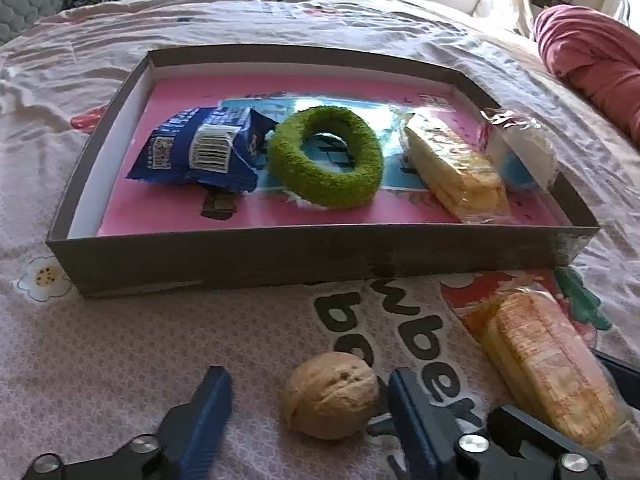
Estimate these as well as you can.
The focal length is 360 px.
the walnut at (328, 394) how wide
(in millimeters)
Approximately 32 mm

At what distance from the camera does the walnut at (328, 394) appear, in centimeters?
Approximately 11.0 cm

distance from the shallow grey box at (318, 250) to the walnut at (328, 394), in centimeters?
Approximately 5.9 cm

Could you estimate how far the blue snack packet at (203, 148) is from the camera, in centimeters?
Approximately 16.4 cm

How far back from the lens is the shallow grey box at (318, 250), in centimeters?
Approximately 14.3 cm

